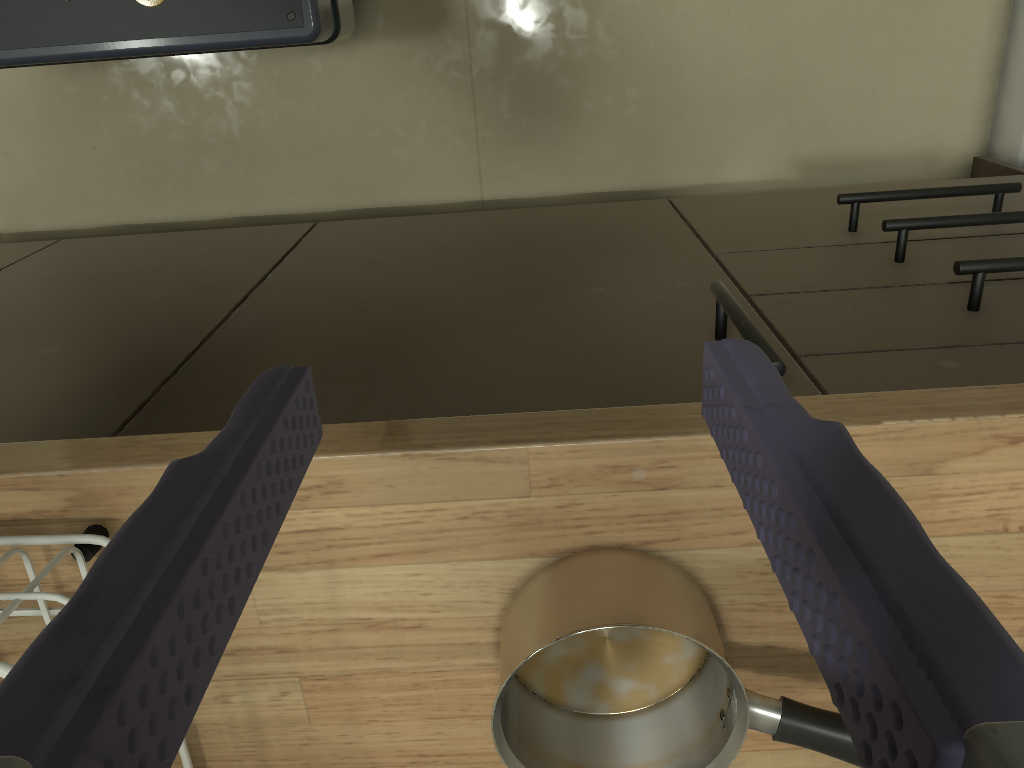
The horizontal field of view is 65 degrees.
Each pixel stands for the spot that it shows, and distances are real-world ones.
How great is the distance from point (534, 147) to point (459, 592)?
0.920 m

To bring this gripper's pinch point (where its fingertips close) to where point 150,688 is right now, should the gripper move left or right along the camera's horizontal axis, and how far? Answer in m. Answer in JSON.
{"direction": "left", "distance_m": 0.041}

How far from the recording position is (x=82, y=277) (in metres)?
0.963

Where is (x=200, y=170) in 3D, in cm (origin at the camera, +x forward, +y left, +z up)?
(126.9, 49.6, 34.0)

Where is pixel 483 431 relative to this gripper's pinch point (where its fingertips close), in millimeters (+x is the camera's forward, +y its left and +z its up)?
(283, 15, -26)

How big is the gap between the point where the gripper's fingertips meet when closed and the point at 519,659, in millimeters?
290

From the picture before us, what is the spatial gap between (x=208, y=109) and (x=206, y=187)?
4.77 inches

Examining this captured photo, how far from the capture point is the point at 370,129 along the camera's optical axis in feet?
4.070

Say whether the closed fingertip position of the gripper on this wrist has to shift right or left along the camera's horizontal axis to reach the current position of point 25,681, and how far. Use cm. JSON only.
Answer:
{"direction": "left", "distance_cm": 5.3}

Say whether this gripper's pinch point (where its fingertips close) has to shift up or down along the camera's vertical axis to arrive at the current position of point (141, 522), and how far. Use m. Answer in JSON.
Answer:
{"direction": "down", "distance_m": 0.019}

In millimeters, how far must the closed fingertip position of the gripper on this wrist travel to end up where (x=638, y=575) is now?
300

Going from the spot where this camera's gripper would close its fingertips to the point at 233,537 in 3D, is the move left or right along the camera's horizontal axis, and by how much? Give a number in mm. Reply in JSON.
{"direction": "left", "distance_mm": 41}

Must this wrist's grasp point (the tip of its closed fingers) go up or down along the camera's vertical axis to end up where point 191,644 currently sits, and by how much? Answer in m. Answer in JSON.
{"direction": "down", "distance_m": 0.033}

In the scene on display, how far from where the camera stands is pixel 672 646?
489 millimetres

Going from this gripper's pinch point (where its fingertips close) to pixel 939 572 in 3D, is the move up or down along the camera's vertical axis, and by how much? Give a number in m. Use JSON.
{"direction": "down", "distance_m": 0.021}

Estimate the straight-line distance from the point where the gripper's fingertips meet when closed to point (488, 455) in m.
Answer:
0.273

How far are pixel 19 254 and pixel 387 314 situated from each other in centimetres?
65.6

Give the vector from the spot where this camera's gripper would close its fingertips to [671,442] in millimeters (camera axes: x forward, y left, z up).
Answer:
(266, -88, -31)

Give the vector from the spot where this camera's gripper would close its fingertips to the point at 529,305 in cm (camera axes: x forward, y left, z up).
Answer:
(59.2, -1.7, 7.6)

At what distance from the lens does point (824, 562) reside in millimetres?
99
